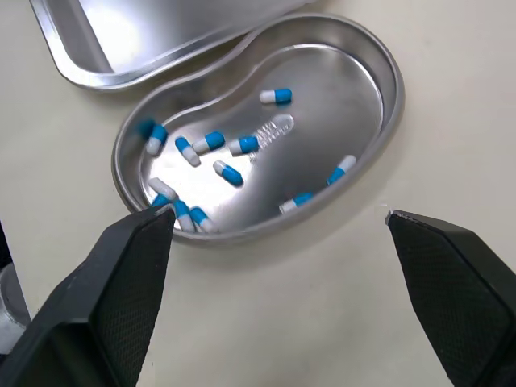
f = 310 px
The side of the image the tray at pixel (343, 76) must move toward to reach the small blue-white capsule is the left.
The vertical direction in the picture that takes the tray at pixel (343, 76) to the small blue-white capsule is down.
